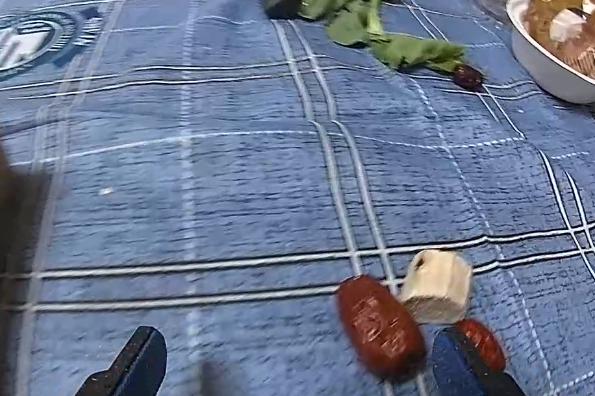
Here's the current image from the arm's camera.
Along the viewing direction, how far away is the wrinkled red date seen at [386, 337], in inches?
5.3 in
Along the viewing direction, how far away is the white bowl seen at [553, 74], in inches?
11.6 in
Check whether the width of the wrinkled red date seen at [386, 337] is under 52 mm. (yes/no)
yes
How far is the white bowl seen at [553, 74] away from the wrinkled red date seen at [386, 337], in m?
0.313 m
